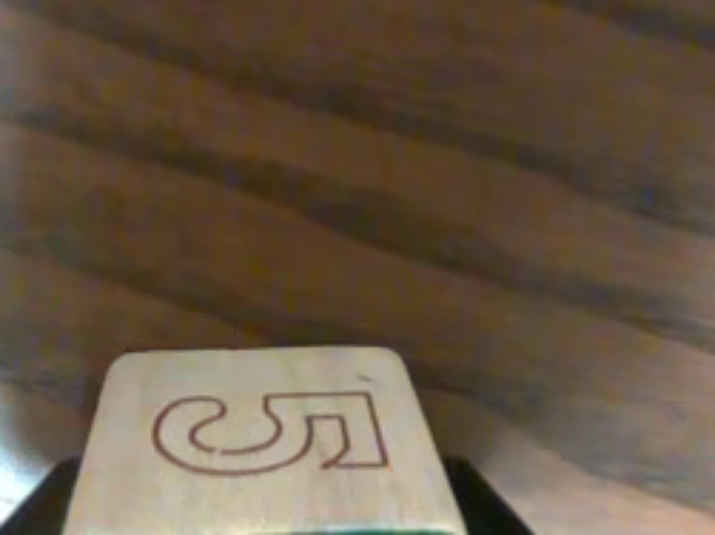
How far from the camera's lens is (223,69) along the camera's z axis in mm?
85

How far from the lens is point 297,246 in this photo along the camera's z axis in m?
0.09

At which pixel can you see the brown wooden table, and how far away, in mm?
[528,49], 88 mm

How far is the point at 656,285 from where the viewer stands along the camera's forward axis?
99 millimetres

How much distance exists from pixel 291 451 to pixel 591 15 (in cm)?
4.8

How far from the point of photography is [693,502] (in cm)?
10.9

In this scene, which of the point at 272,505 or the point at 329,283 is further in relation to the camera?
the point at 329,283

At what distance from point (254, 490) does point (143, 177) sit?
0.104 ft

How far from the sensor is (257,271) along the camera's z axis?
92mm

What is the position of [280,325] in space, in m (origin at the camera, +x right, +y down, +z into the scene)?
(-0.008, 0.006, 0.095)

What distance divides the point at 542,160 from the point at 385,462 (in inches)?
1.31

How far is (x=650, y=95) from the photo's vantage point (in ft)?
0.30

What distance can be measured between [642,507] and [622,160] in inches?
1.58

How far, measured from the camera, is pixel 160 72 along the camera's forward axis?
84mm

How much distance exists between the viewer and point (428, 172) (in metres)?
0.09

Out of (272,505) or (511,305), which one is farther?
(511,305)

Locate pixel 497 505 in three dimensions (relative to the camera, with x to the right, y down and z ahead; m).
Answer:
(0.012, 0.020, 0.084)
